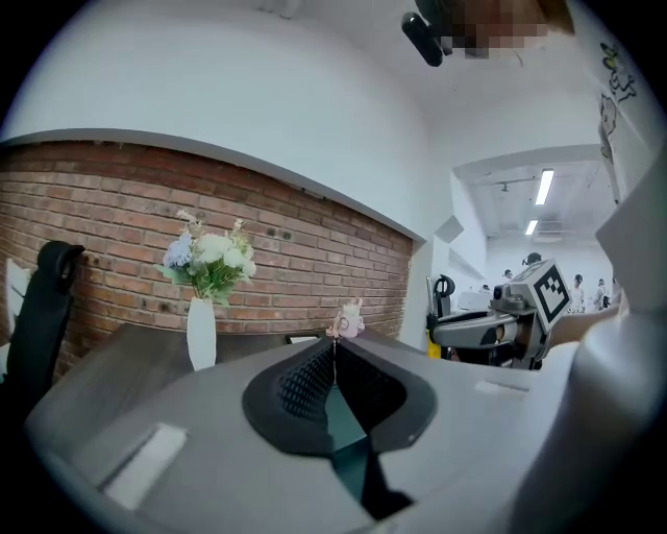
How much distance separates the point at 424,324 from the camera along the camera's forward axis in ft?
3.59

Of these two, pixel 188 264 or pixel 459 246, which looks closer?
pixel 188 264

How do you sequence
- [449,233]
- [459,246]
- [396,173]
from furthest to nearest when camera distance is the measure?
[459,246] > [449,233] > [396,173]

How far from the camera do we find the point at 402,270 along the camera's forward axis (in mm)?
1206

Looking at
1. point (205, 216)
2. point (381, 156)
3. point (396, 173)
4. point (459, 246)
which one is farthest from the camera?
point (459, 246)

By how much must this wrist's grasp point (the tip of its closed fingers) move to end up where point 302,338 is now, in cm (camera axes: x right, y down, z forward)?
(-14.9, 27.3, 52.2)

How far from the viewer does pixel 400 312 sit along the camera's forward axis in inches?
48.11

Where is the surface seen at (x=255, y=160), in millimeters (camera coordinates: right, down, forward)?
(-285, -368, 472)

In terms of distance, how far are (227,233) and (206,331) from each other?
1.248ft

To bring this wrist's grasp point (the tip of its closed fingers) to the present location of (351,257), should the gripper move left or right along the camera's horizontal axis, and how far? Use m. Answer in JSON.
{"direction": "right", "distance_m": 0.084}

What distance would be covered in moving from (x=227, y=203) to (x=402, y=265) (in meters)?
1.20

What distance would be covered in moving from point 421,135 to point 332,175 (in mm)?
1323

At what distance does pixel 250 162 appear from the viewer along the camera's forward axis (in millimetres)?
481

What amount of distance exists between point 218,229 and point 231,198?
134 millimetres

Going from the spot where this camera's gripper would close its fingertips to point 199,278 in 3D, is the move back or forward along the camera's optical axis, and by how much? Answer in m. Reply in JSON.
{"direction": "forward", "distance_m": 0.168}

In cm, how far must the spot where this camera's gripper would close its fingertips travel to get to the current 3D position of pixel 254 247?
60.3

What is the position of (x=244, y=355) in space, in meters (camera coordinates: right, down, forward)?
(-0.299, 0.304, 0.433)

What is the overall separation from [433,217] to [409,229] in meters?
0.35

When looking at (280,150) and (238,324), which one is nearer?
(280,150)

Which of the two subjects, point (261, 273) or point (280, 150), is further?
point (261, 273)

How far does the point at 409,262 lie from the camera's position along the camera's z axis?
126.1 centimetres

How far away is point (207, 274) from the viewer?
11.04 inches

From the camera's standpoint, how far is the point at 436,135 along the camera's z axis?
47.42 inches

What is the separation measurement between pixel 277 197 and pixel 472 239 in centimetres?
327.6

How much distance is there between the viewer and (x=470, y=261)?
2.25 m

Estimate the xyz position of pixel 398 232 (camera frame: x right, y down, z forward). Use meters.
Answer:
(0.484, -0.235, 1.154)

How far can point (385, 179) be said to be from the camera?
2.740ft
